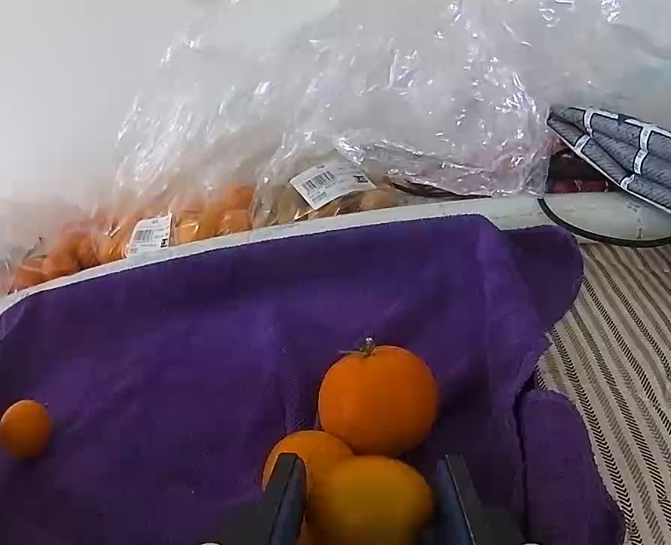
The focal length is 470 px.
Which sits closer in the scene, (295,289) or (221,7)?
(295,289)

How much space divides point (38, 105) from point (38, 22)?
95mm

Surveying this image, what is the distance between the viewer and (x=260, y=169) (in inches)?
15.01

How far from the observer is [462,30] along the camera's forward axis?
258 mm

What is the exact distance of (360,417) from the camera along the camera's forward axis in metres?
0.14

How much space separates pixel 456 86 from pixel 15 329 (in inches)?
13.69

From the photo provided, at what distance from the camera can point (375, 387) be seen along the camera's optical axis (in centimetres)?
14.7

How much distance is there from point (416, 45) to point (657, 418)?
0.919 ft

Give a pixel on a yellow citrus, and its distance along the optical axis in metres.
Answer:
(371, 513), 0.093 metres

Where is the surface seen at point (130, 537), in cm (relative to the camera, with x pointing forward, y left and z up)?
(15.0, 8.5, -10.1)

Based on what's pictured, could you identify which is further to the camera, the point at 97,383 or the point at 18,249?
the point at 18,249

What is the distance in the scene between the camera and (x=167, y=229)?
0.36m

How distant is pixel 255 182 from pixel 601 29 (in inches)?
11.06

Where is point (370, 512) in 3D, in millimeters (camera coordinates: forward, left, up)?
(93, -7, -53)

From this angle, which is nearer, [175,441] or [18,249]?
[175,441]

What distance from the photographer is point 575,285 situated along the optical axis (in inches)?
8.52

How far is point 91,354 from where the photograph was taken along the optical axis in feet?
0.89

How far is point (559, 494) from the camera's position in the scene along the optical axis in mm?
102
